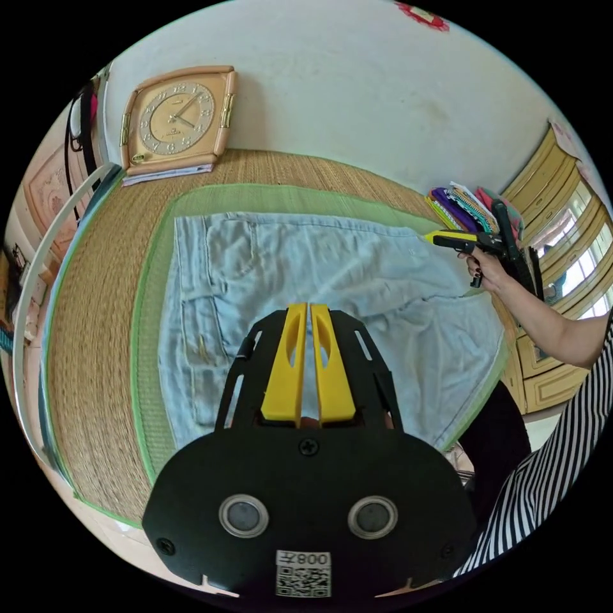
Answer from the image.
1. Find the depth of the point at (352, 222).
42.9 cm.
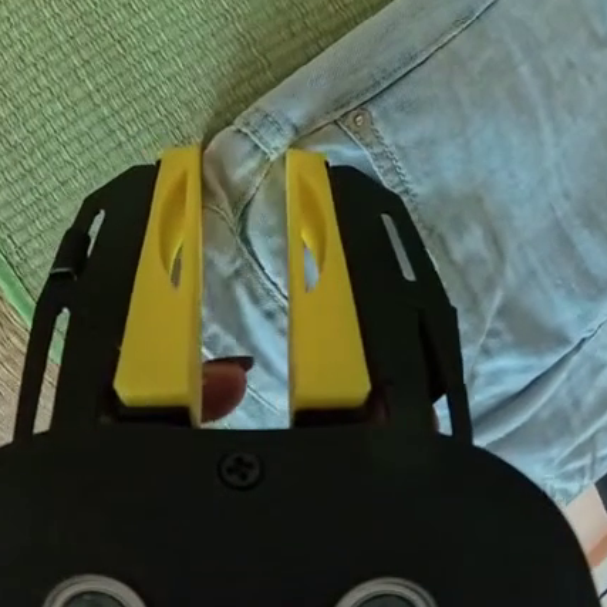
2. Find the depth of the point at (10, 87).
14.4 cm.
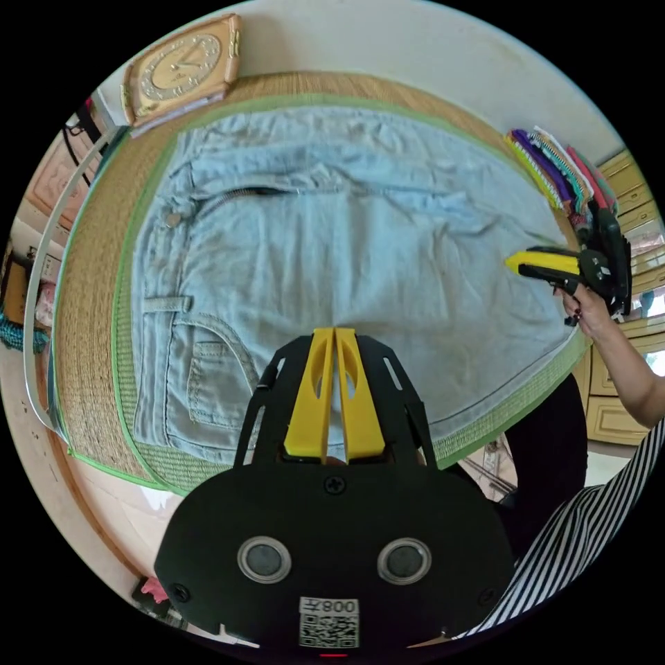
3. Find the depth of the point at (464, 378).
20.0 cm.
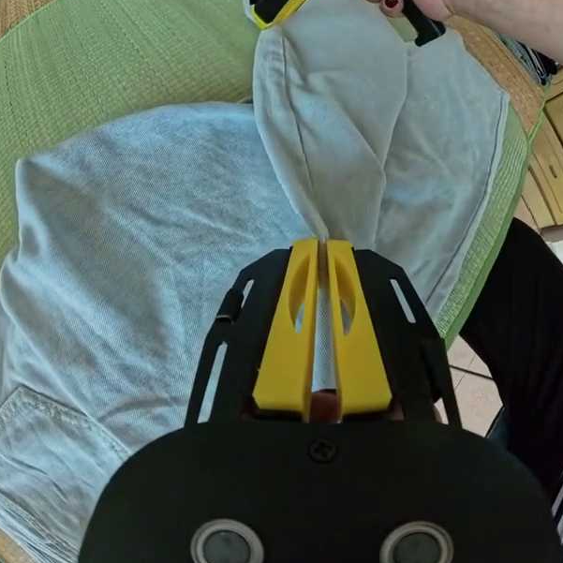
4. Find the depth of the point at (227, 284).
14.8 cm.
